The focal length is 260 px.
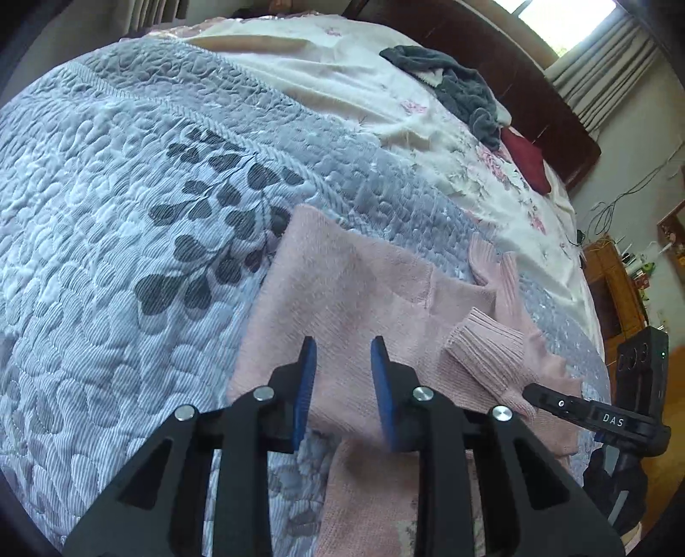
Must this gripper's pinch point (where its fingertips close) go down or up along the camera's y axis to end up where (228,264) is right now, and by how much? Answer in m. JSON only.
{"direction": "up", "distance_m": 0.047}

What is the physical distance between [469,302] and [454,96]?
84.6cm

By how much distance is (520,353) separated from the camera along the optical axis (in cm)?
17.4

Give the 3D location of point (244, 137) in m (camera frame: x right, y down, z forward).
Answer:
(-0.096, -0.140, 0.215)

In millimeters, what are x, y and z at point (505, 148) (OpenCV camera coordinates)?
(692, -571, 870)

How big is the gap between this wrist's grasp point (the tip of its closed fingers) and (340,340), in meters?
0.038

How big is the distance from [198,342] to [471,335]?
0.185 meters

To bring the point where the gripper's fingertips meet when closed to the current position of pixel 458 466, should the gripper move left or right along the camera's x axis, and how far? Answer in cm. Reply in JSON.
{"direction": "right", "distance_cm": 2.8}

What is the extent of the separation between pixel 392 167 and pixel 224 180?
214 mm

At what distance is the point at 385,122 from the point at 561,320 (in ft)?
1.788

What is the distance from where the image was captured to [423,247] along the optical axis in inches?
12.20

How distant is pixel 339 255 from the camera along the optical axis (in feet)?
0.624

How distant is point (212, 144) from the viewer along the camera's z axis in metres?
0.191

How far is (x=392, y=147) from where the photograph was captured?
14.50 inches

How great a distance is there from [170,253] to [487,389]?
24.5 cm

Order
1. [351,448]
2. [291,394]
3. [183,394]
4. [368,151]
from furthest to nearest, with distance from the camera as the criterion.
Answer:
[368,151] → [351,448] → [183,394] → [291,394]

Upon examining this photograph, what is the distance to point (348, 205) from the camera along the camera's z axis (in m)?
0.252

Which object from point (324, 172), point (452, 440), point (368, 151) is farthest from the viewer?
point (368, 151)

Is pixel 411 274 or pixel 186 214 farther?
pixel 411 274

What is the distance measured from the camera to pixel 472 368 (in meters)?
0.173

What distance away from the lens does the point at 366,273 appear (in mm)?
206

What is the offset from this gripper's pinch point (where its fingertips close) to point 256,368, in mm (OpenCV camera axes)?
(-48, 12, 2)

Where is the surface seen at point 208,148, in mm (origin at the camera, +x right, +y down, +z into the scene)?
(-120, -118, 188)

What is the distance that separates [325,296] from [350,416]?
0.257 feet

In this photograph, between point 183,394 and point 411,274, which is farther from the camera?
point 411,274

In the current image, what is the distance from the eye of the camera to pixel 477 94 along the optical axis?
0.749 meters

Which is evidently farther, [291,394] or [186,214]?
[186,214]
